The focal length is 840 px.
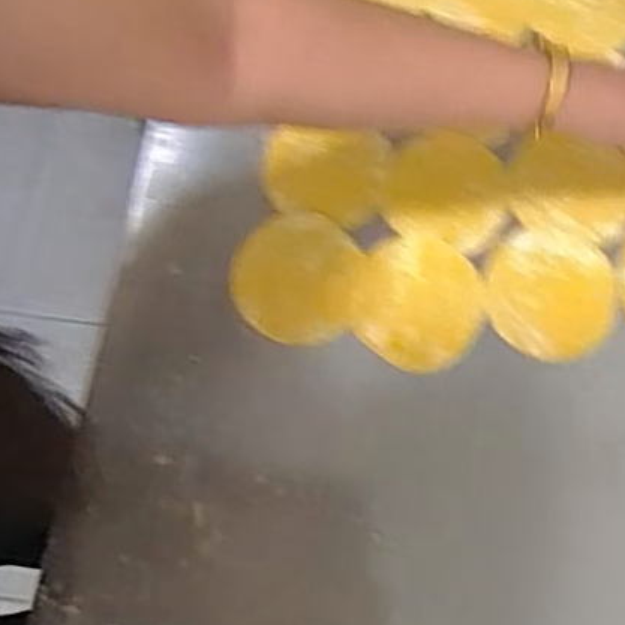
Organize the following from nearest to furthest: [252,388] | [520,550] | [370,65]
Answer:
[370,65]
[520,550]
[252,388]

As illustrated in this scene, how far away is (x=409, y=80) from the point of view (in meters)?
0.378

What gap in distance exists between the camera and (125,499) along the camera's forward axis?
0.524 meters

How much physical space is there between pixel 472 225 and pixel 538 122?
0.130 meters

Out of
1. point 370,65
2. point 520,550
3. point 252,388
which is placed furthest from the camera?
point 252,388

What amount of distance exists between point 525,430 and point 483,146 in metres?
0.186

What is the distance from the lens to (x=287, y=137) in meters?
0.565

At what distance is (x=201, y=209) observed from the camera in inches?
22.06

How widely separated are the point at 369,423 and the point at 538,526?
0.114 metres

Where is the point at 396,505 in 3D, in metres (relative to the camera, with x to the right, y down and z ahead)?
(0.050, 0.111, 0.507)

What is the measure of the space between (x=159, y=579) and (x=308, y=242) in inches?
8.41

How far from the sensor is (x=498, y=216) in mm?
541

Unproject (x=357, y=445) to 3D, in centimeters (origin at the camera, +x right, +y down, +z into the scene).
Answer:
(2.8, 7.8, 52.0)

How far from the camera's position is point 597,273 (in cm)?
53.2

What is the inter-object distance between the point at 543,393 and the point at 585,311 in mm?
61

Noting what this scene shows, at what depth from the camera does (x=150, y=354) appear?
21.37 inches

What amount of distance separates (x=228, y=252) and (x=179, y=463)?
0.433 feet

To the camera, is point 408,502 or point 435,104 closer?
point 435,104

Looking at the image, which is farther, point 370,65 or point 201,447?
point 201,447

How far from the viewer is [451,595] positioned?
1.616 ft

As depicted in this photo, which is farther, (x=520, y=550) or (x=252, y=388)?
(x=252, y=388)

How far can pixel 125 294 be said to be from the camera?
0.549m

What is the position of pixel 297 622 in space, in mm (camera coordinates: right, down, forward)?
(-6, 170, 503)
